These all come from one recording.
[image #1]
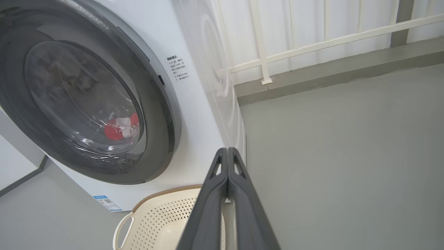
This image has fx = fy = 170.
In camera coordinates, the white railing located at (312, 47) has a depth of 1086 mm.
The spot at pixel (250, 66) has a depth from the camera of 1211 mm.
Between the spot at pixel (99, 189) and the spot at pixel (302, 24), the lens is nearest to the spot at pixel (99, 189).
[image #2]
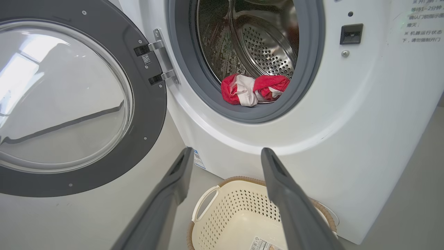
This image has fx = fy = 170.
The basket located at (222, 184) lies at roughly 483 mm from the camera.
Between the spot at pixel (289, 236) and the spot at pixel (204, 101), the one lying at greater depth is the spot at pixel (204, 101).
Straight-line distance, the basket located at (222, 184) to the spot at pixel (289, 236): 427 mm.
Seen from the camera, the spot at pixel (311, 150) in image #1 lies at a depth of 705 mm.
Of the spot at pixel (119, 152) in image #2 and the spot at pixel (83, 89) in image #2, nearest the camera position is the spot at pixel (83, 89) in image #2.
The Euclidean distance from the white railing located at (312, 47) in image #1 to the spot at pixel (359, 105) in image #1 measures 507 mm.
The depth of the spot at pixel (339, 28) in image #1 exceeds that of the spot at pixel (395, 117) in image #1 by 311 mm.
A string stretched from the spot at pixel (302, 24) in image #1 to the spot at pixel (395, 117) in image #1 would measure 747 mm.
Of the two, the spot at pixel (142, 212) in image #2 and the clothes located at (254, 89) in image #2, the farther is the clothes located at (254, 89) in image #2.
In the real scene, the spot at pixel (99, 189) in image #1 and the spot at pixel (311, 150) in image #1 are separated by 847 mm, point to point.
